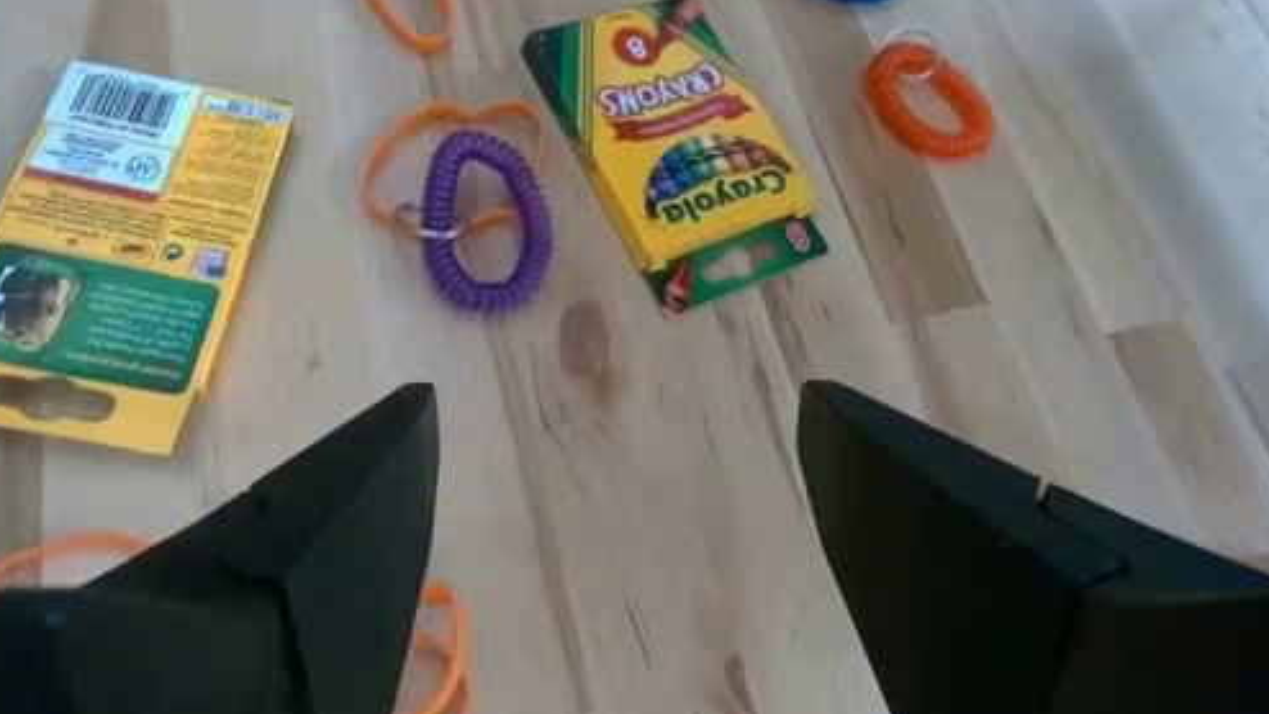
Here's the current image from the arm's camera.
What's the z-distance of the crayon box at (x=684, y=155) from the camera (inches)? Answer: Its depth is about 11 in.
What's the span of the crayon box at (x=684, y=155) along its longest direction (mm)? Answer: around 113 mm
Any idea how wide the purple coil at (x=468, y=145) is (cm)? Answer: Approximately 4 cm.
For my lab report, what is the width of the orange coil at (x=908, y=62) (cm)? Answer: Something like 5 cm.
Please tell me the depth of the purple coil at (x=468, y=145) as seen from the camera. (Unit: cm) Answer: Depth: 26 cm.
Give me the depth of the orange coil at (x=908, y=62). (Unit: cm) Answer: About 34 cm from the camera.
